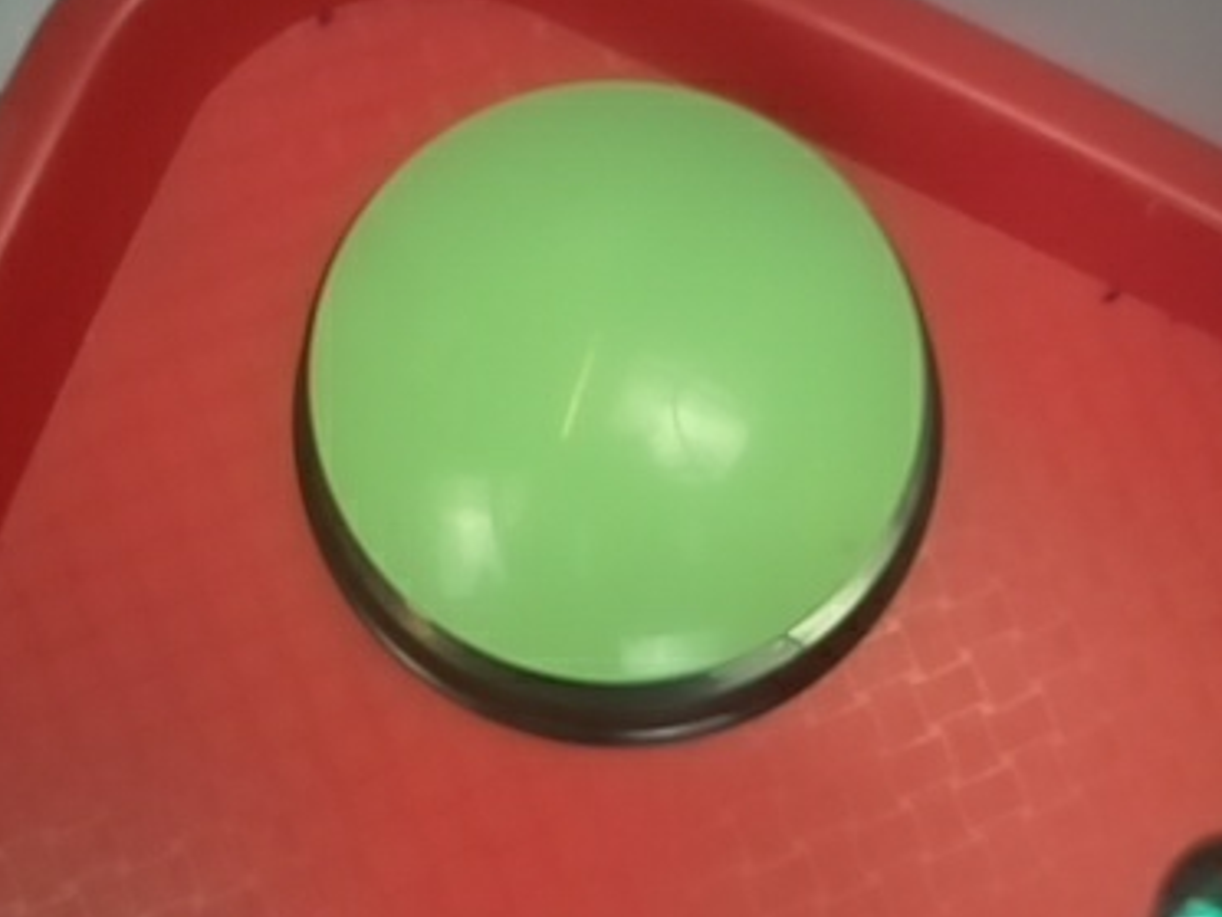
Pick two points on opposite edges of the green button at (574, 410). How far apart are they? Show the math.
True span ~ 7.1 cm
Edge pixels: (300, 410), (934, 410)
Span in the image = 934 - 300 = 634 px
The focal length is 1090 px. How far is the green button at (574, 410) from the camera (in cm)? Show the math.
Distance from the camera = focal length * true span / span in the image = 1090 * 7.1 / 634 = 12.2 cm
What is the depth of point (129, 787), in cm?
14.6
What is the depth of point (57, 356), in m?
0.143
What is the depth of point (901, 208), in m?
0.159
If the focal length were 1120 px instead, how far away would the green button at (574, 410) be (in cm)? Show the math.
Distance from the camera = focal length * true span / span in the image = 1120 * 7.1 / 634 = 12.5 cm
